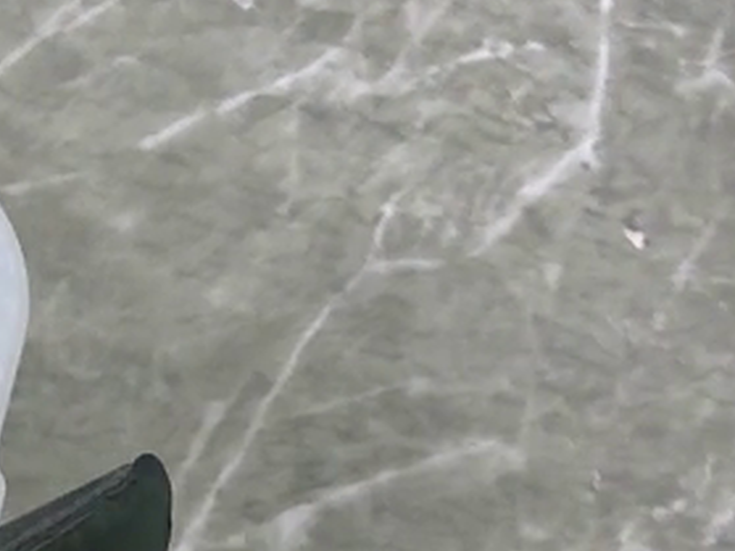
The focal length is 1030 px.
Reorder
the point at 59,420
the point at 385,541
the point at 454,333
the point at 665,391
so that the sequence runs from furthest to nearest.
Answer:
the point at 665,391 > the point at 454,333 > the point at 385,541 > the point at 59,420

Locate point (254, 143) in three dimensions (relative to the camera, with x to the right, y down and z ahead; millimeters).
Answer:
(-37, -44, 360)

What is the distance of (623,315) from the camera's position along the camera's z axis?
1.332ft

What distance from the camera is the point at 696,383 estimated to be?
16.26 inches

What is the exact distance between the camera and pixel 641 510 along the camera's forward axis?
1.271 feet

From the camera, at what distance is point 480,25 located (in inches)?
16.17

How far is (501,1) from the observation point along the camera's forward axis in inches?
16.42

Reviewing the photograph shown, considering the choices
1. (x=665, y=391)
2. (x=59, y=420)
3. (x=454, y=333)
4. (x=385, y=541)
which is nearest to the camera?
(x=59, y=420)

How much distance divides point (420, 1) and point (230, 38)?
79mm

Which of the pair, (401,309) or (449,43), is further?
(449,43)

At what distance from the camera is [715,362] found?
41.9 cm

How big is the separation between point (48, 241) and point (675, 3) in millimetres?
290

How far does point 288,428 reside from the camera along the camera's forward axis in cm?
34.1

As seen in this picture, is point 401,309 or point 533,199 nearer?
point 401,309

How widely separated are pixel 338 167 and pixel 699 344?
16.9 centimetres

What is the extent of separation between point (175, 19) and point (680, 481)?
254mm

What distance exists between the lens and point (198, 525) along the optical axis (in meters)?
0.321

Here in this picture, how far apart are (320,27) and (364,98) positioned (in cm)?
2.9

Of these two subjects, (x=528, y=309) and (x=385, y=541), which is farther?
(x=528, y=309)

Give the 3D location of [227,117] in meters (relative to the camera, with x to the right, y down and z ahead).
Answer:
(-0.045, -0.052, 0.359)

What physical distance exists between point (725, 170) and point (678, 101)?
3.7 centimetres

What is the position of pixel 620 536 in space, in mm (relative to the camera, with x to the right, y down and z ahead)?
(97, 100, 381)

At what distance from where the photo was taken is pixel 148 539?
0.473 ft
